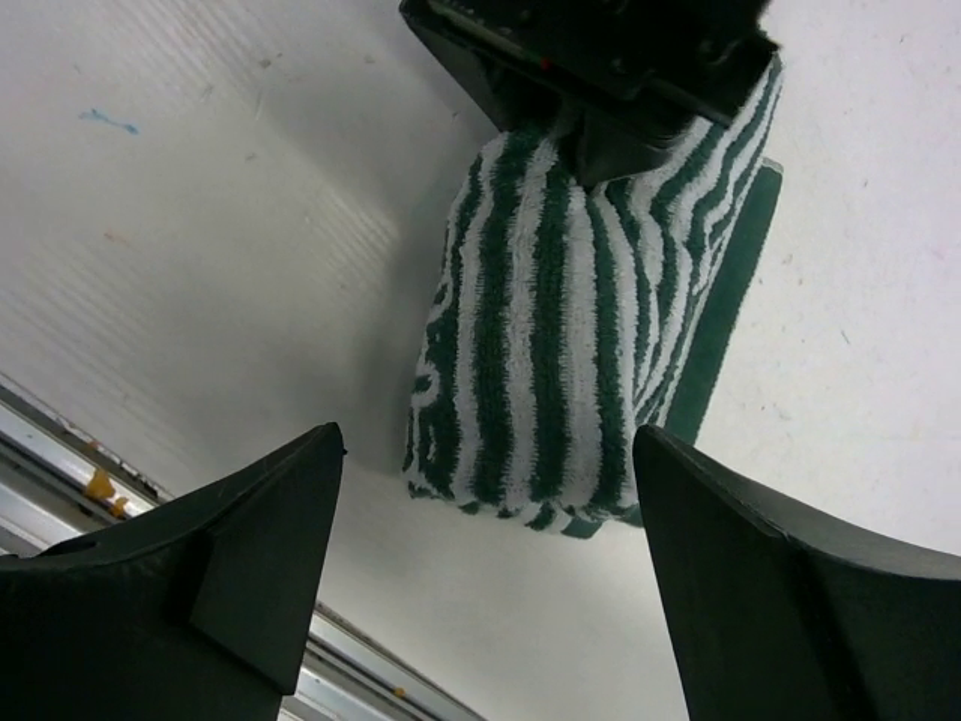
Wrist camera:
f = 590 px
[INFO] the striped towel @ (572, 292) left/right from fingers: 2.5 cm to the right
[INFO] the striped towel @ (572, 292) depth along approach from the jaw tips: 4.8 cm
